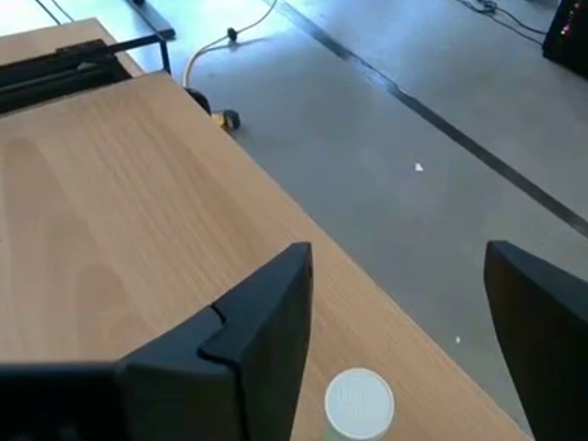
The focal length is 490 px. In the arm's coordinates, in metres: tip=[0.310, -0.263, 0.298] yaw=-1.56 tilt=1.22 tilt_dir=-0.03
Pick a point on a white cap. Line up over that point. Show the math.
White cap: at (359, 396)
Going straight down, the gripper lands at: (358, 432)
Gap right in the picture ≈ 0.000 m
Gap up in the picture ≈ 0.013 m
Picture right, in the arm's axes = (cos(yaw), sin(yaw)) = (cos(-1.56), sin(-1.56)) = (0.011, -1.000)
Picture up, in the arm's axes = (-sin(yaw), cos(yaw)) = (1.000, 0.011)
Move = gap right · picture right + gap up · picture up = 0.000 · (0.011, -1.000) + 0.013 · (1.000, 0.011) = (0.013, 0.000) m
Target = tip + move = (0.310, -0.263) + (0.013, 0.000) = (0.323, -0.263) m
Length of the move = √(0.013² + 0.000²) = 0.013 m
Lined up before the move (within 0.02 m)? 0.013 < 0.02, so yes
